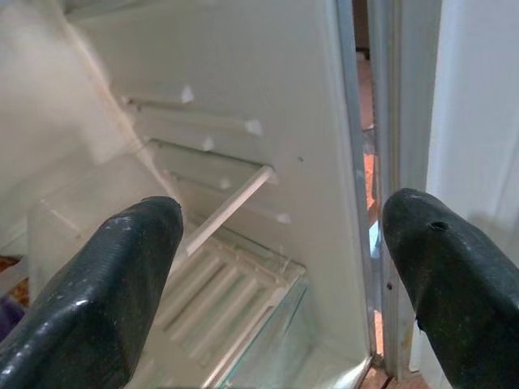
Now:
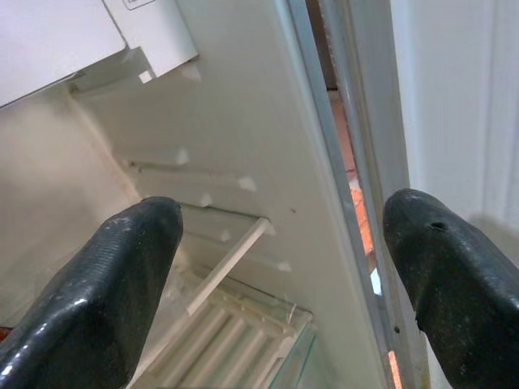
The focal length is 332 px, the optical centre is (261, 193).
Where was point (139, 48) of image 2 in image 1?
out of view
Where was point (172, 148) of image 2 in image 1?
[176, 85]
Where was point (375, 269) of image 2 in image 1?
[375, 223]
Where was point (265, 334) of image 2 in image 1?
[258, 282]
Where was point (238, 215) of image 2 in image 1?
[240, 162]
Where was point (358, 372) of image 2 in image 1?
[344, 325]
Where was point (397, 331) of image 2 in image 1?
[390, 288]
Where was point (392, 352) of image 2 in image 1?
[380, 308]
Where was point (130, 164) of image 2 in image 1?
[129, 101]
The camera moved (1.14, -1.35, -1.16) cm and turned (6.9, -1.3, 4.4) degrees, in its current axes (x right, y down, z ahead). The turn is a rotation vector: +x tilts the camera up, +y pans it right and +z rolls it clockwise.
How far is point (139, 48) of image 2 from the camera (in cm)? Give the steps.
Match in image 1: out of view, so can't triangulate
Depth ~ 21.9 cm
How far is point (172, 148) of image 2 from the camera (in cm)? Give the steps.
Match in image 1: (176, 85)
Lens distortion: small
With the camera's turn undone = (176, 85) rotated by (-6.9, 1.3, -4.4) degrees = (180, 134)
Disparity in y = 134 - 148 = -14 px
Pixels from centre = 134 - 193 = -59 px
Depth = (focal length * move down - pixels from centre * move ahead) / disparity = (332 * (-1.35) - (-59) * (-1.16)) / (-14) = (-448.2 - 68.44) / (-14) = -516.64 / (-14) = 36.9 cm
